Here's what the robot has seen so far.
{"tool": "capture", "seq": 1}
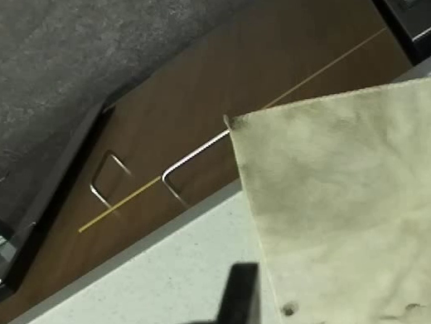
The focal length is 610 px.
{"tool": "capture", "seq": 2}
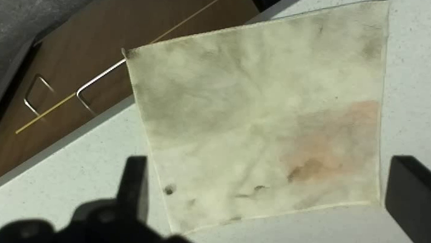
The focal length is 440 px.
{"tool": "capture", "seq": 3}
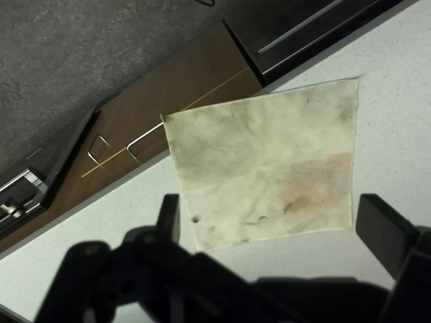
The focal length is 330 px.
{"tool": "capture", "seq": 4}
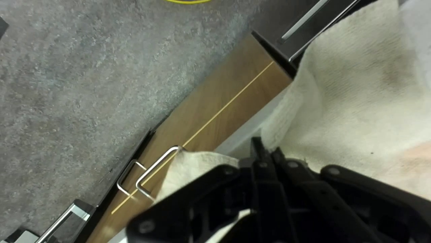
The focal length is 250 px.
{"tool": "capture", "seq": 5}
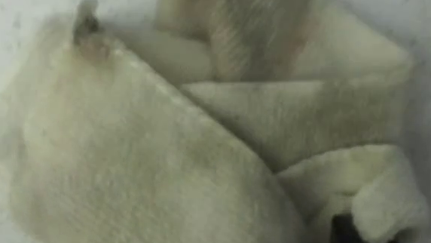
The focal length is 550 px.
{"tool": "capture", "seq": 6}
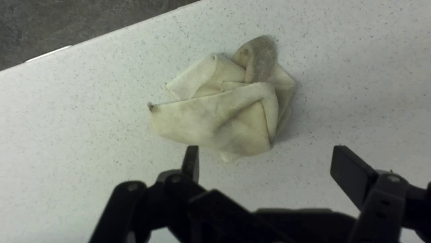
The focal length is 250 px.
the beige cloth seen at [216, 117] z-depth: 33.2 cm
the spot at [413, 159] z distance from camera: 35.6 cm
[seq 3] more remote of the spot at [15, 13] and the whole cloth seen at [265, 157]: the spot at [15, 13]
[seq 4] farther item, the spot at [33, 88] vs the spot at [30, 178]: the spot at [30, 178]
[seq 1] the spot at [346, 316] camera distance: 58.9 cm
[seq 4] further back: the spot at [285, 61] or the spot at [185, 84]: the spot at [185, 84]
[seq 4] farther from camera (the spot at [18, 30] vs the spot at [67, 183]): the spot at [67, 183]
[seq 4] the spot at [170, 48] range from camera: 108.4 cm
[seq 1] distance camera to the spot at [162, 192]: 68.6 cm
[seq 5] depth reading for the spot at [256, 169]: 17.1 cm
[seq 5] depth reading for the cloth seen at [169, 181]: 17.6 cm
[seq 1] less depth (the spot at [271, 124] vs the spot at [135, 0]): the spot at [271, 124]
